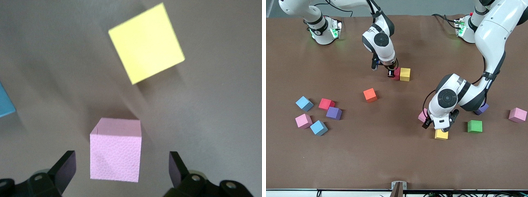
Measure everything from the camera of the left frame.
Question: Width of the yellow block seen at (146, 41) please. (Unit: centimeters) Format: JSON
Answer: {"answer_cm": 6.1}

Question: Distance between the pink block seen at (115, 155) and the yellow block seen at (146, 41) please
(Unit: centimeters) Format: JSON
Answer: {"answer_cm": 13.1}

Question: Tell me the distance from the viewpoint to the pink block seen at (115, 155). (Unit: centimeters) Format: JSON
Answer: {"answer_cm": 18.7}

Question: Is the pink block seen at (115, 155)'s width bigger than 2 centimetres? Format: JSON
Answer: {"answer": true}

